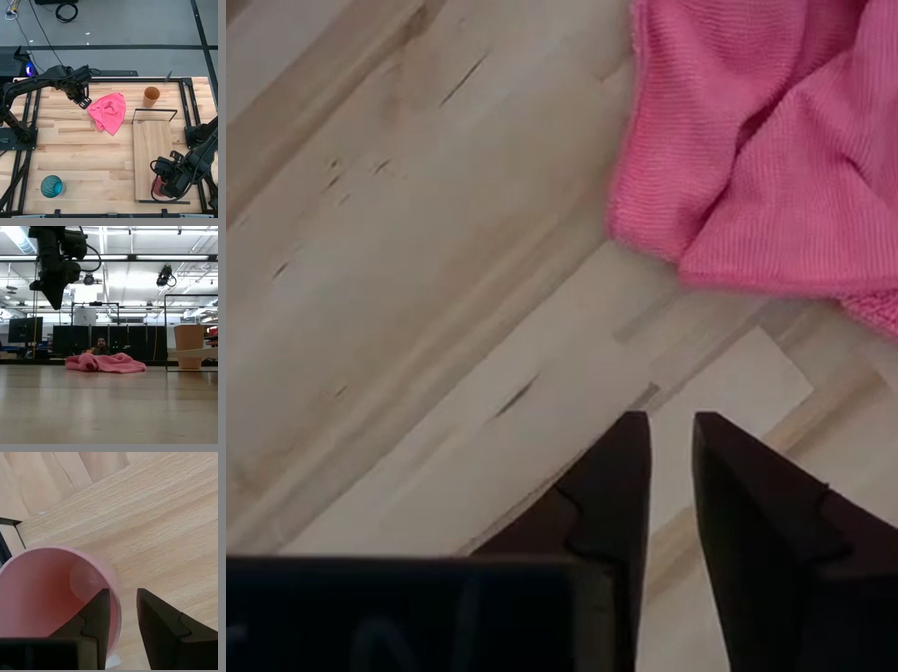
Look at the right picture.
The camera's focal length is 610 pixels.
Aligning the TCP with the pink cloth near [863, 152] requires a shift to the right.
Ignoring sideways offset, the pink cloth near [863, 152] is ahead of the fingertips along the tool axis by 5.6 inches.
